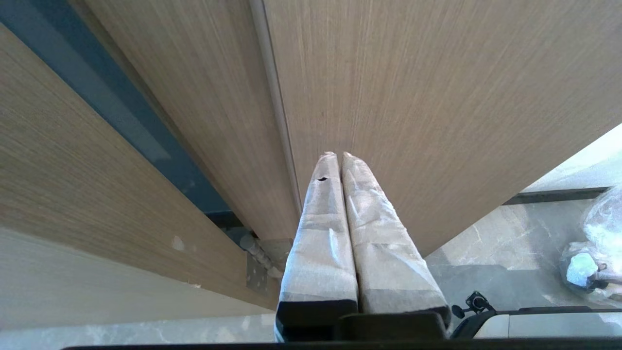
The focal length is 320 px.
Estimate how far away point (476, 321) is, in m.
0.45
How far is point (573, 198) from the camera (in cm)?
75.2
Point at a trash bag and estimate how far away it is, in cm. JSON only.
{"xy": [590, 268], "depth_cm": 61.7}
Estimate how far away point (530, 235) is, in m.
0.72
